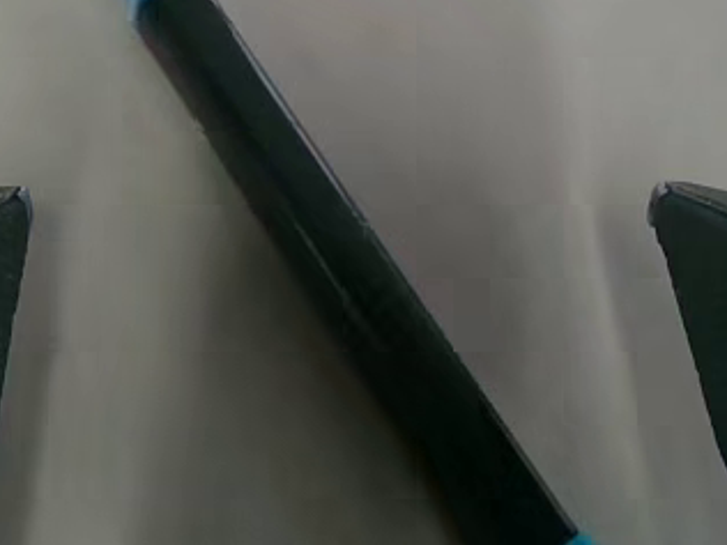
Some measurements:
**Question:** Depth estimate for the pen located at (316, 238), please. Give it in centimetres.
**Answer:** 10.3

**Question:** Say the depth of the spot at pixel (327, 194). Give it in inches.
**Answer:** 4.1

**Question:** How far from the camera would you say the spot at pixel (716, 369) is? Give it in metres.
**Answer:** 0.092

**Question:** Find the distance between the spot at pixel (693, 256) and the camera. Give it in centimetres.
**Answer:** 9.5

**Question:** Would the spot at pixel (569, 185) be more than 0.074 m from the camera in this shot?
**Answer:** yes

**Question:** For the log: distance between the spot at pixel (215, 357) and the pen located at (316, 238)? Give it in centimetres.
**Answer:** 1.8

